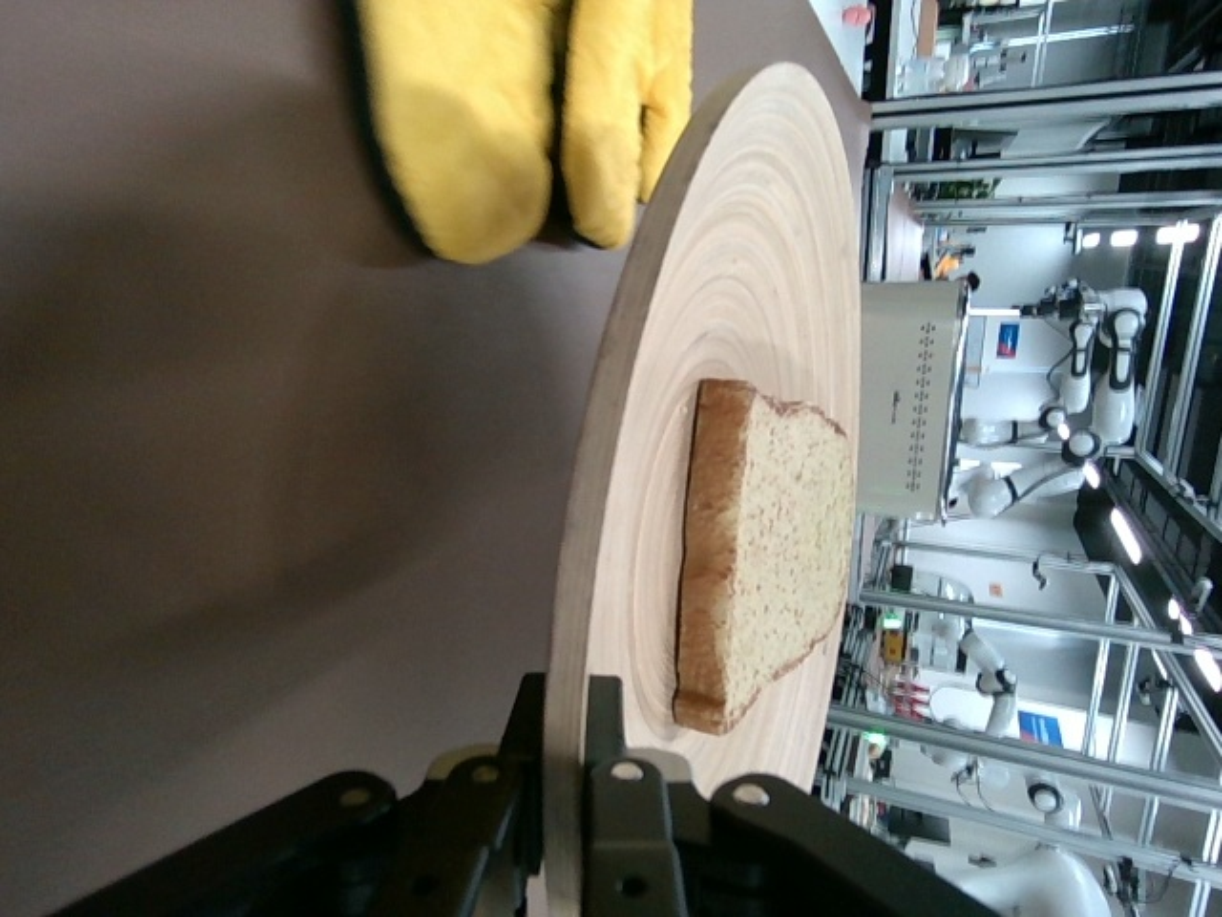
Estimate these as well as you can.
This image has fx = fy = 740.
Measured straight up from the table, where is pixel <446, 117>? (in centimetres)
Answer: It's 1.5 centimetres up.
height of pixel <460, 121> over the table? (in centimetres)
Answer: It's 1.5 centimetres up.
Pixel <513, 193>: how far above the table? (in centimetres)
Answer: Its height is 1.7 centimetres.
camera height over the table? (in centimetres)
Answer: The camera is at 15.6 centimetres.
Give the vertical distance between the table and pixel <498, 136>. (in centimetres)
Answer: Its height is 1.6 centimetres.
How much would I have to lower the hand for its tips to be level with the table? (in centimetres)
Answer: I'd estimate 8.8 centimetres.
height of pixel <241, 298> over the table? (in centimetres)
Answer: Its height is 0.0 centimetres.
